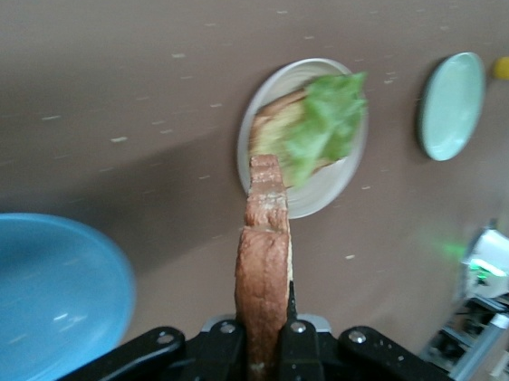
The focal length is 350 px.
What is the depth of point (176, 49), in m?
0.32
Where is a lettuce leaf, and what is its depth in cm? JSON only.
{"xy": [335, 104], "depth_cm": 42.7}
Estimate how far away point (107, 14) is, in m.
0.28
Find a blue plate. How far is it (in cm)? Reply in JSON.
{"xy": [454, 96], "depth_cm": 66.7}
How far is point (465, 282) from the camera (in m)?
1.05
